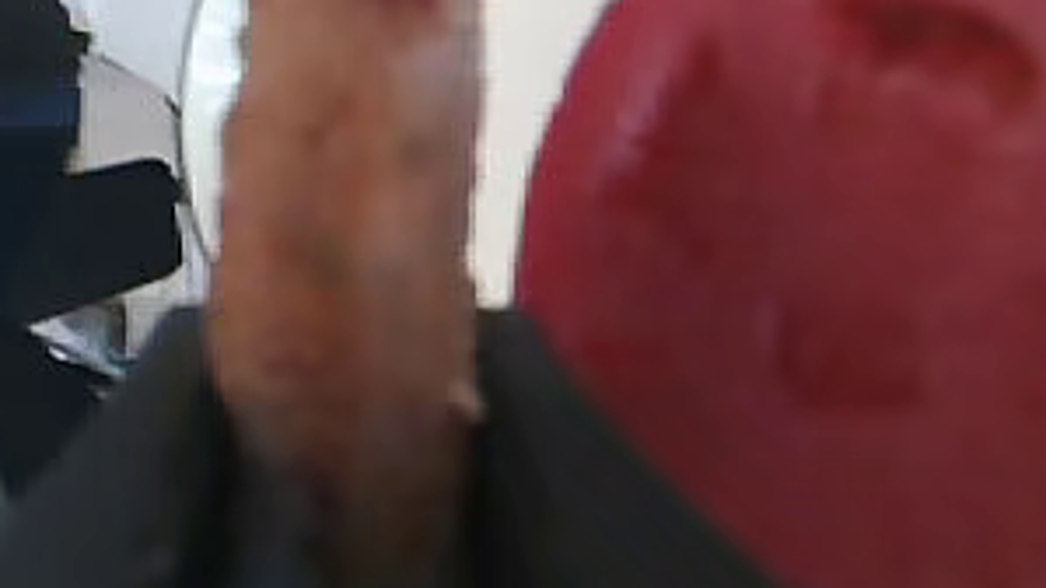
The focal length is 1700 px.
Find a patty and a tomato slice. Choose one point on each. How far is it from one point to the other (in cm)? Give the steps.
Patty: at (344, 197), depth ≈ 10.0 cm
Tomato slice: at (932, 369), depth ≈ 13.6 cm
Gap in the image plane ≈ 4.9 cm
Depth gap = 13.6 − 10.0 = 3.6 cm
Total distance = √(gap in the image plane² + depth gap²) = √(4.9² + 3.6²) = 6.1 cm
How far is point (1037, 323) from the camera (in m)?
0.13
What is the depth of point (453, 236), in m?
0.10
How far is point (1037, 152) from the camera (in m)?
0.13
